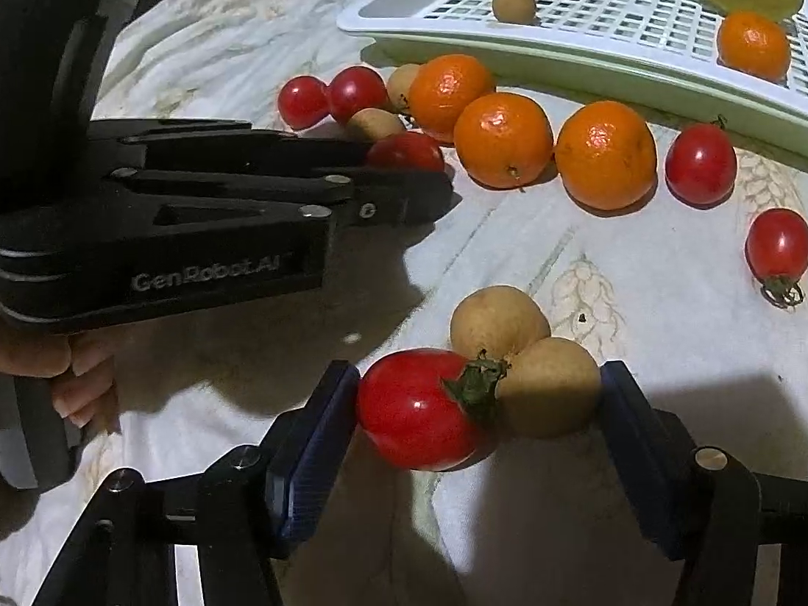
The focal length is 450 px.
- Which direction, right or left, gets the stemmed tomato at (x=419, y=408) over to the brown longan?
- right
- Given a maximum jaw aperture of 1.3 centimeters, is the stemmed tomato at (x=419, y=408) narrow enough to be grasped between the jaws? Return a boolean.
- false
